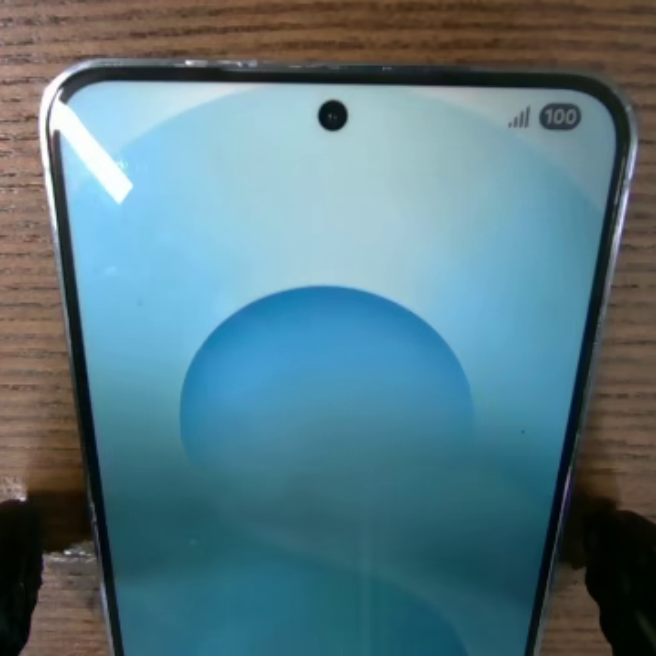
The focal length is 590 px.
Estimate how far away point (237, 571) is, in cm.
9.2
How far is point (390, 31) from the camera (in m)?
0.074
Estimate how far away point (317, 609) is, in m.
0.094
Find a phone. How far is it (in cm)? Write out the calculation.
Position in the image: (338, 225)
Opposite edges: (71, 358), (594, 358)
Apparent size = 594 - 71 = 523 px
Real size ≈ 7.2 cm
Distance = focal length * real size / apparent size = 590 * 7.2 / 523 = 8.1 cm
